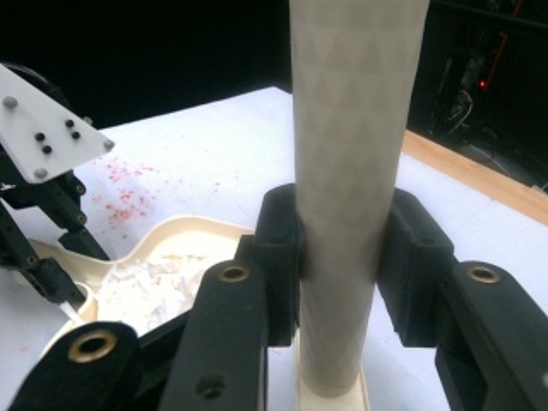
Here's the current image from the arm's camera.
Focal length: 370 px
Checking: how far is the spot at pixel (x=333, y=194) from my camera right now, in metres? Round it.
approximately 0.08 m

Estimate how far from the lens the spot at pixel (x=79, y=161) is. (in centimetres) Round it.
approximately 23 cm

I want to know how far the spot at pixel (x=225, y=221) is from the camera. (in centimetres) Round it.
approximately 36 cm

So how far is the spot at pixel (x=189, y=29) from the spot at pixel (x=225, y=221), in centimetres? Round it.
approximately 99 cm

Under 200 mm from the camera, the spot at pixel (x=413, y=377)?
no

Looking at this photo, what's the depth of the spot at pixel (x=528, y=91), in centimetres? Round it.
approximately 152 cm

